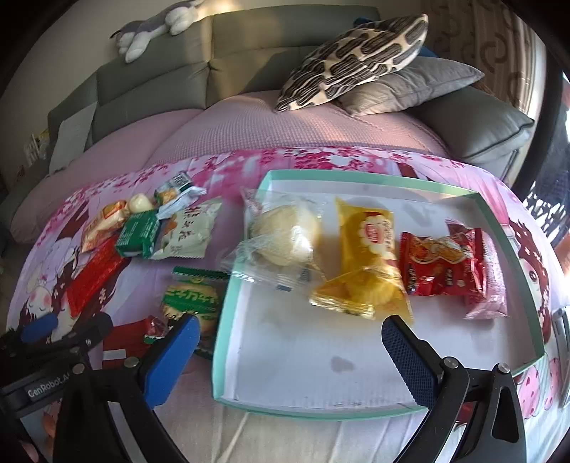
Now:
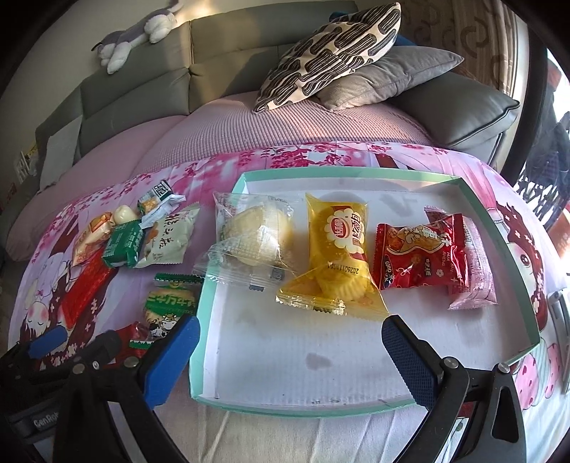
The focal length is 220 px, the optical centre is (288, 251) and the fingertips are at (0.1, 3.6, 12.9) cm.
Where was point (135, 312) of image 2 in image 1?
[149, 305]
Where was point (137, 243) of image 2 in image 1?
[153, 234]
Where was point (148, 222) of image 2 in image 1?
[166, 213]
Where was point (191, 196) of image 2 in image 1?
[211, 190]
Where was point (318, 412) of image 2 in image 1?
[339, 414]
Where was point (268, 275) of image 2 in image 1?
[297, 276]
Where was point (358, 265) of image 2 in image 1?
[390, 271]
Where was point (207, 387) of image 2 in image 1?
[227, 388]
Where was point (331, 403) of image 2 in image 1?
[353, 406]
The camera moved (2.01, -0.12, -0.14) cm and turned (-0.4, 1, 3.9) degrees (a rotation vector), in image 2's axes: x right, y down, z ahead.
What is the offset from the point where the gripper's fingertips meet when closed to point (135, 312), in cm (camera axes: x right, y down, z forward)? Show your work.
Same point in image 1: (149, 305)
Lens distortion: too large to triangulate
Depth by eye ≈ 17.4 cm
Right of the camera ≈ -15.3 cm
Down from the camera ≈ 6.0 cm
From the fingertips = (right, down, depth) - fingertips = (-15.3, 6.0, 17.4) - (0.1, 3.6, 12.9) = (-15.4, 2.4, 4.5) cm
If I closed now, would that point be between the fingertips? no
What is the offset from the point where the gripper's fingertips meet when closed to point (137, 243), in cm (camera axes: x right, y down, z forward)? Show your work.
Same point in image 1: (153, 234)
Lens distortion: too large to triangulate
Depth by eye ≈ 21.8 cm
Right of the camera ≈ -18.2 cm
Down from the camera ≈ -1.0 cm
From the fingertips = (right, down, depth) - fingertips = (-18.2, -1.0, 21.8) - (0.1, 3.6, 12.9) = (-18.3, -4.6, 8.9) cm
If I closed now, would that point be between the fingertips? no
